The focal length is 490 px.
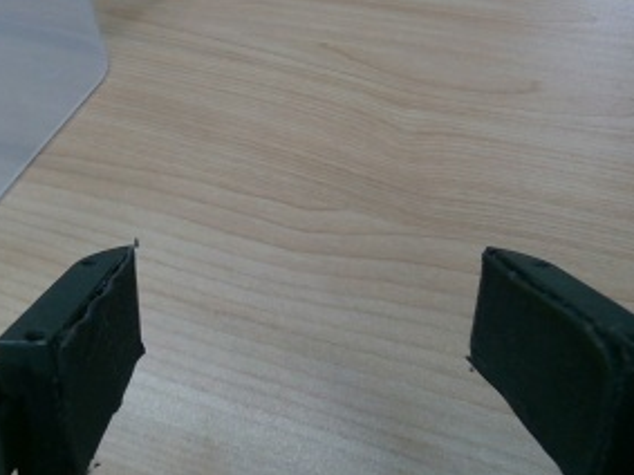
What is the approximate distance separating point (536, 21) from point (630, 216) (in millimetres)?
122

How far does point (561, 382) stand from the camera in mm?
78

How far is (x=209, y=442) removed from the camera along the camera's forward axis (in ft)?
0.42

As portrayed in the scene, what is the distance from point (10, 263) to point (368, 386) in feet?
0.41

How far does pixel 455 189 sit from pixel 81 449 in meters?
0.15

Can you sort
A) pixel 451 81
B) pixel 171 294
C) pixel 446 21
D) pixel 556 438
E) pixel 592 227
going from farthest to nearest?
pixel 446 21, pixel 451 81, pixel 592 227, pixel 171 294, pixel 556 438

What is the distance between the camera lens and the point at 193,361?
14.0 centimetres

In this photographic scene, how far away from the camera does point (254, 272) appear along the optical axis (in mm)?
159

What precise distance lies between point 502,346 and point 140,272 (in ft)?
0.37

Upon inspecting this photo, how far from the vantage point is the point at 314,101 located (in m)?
0.21

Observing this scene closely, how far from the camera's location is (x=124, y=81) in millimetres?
214

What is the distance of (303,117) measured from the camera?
0.20 m

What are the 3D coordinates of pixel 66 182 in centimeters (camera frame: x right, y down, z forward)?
(-9.6, -2.1, 17.7)

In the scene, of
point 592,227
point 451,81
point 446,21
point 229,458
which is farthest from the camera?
point 446,21

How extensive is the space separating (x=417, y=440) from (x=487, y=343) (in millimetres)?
48

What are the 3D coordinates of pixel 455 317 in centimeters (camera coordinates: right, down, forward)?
(4.2, 2.4, 15.4)

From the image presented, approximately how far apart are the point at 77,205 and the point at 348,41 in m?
0.15

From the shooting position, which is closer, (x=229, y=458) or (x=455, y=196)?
(x=229, y=458)

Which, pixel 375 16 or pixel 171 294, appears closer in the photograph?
pixel 171 294

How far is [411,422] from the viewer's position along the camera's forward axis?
0.13 metres

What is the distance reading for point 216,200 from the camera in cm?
17.6

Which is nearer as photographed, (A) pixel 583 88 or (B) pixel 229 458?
(B) pixel 229 458

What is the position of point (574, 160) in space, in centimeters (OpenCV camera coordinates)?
(9.7, -2.9, 19.6)
